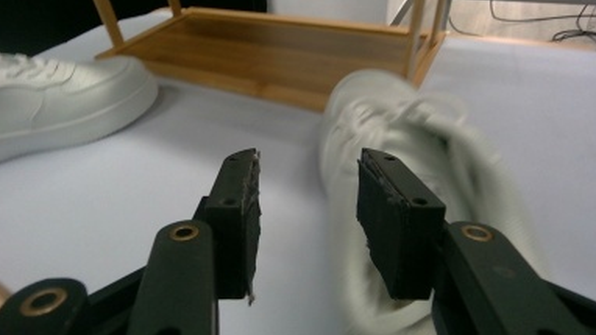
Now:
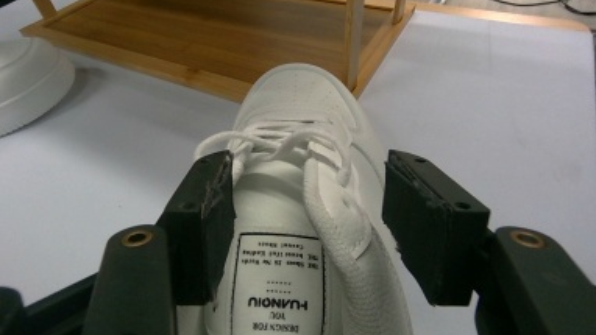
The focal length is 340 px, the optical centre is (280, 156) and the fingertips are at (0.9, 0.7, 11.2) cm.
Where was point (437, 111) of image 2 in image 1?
[481, 113]
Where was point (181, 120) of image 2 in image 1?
[259, 124]
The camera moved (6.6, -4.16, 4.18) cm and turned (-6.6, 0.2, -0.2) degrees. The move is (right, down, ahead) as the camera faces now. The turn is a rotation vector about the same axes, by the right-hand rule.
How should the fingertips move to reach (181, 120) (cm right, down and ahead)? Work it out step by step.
In image 1: (259, 124)
Lens distortion: small
With the camera's turn undone = (259, 124) rotated by (6.6, -0.2, 0.2) degrees = (258, 84)
Parallax in x = 258 - 181 = 77 px
Pixels from centre = 258 - 280 = -22 px
Depth = (focal length * move right - pixels from centre * move ahead) / parallax = (340 * 6.6 - (-22) * 4.18) / 77 = (2244 - (-91.96)) / 77 = 2335.96 / 77 = 30.3 cm
Right of the camera = (x - centre x) * depth / focal length = (181 - 280) * 30.3 / 340 = -8.8 cm
Down from the camera = (y - centre y) * depth / focal length = (120 - 156) * 30.3 / 340 = -3.2 cm
Offset = (right, down, depth) - fingertips = (-8.8, -3.2, 30.3) - (0.9, 0.7, 11.2) = (-9.7, -3.9, 19.1) cm
Is that point where the fingertips would close? no
